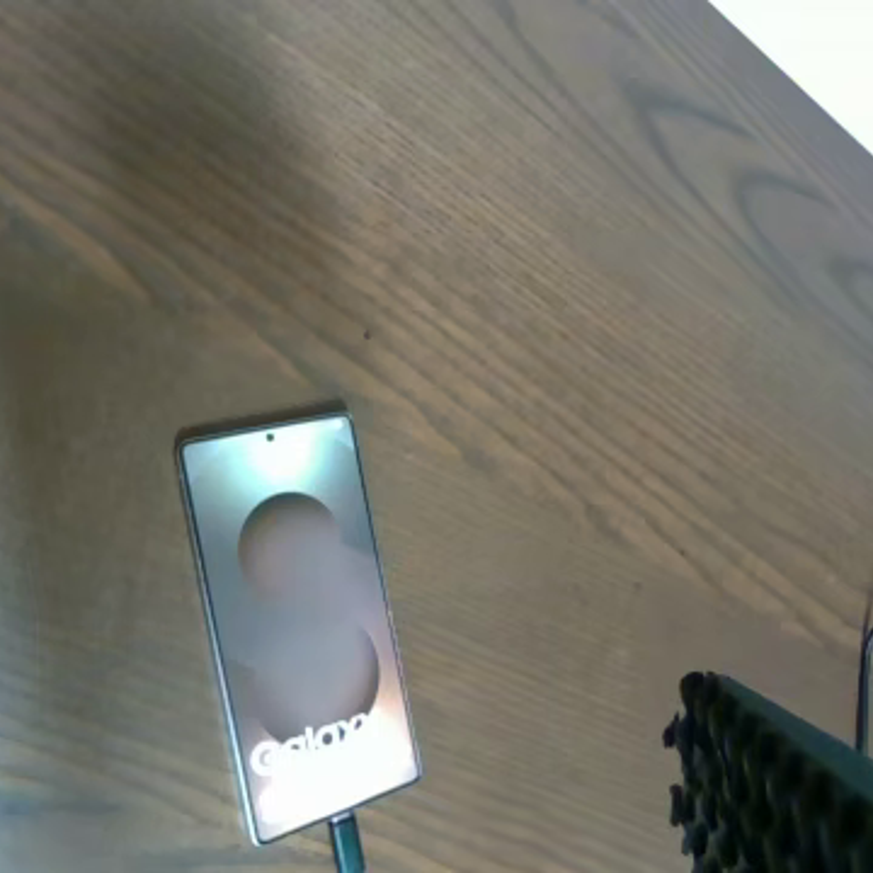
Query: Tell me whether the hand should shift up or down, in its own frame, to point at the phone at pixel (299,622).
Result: It's down.
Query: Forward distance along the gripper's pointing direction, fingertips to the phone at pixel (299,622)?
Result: I'd say 18.5cm.
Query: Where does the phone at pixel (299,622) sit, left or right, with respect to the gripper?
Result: Left.
